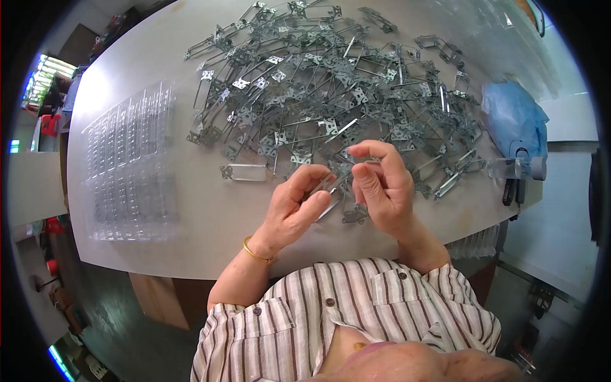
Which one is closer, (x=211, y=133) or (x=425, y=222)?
(x=211, y=133)

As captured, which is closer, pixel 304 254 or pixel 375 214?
pixel 375 214

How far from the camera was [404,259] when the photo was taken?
0.329 m

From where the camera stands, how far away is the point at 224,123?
334 mm

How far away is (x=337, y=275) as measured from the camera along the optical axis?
10.63 inches

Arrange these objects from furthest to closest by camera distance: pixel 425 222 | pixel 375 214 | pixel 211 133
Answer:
pixel 425 222, pixel 211 133, pixel 375 214

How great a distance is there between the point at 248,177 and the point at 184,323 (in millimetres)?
922

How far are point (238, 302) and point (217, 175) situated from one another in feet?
0.815

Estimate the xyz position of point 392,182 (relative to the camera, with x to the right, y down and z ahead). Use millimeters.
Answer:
(99, -16, 210)

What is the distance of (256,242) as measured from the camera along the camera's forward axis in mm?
292

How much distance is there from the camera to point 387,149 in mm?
202

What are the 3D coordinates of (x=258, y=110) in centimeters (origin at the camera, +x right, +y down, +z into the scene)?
(-9.2, -16.2, 33.6)

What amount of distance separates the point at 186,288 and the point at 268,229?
716 mm

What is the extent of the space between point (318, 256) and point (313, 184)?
166 millimetres

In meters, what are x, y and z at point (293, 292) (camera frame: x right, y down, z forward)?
(-0.018, 0.133, 0.246)

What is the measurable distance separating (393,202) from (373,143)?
0.074 meters

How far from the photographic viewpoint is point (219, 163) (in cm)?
34.9

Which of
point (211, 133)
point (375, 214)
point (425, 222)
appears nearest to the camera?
point (375, 214)

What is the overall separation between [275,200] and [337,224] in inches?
6.03

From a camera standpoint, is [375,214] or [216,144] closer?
[375,214]

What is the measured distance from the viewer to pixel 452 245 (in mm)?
618

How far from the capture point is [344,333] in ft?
0.646

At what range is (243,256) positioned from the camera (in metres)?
0.307
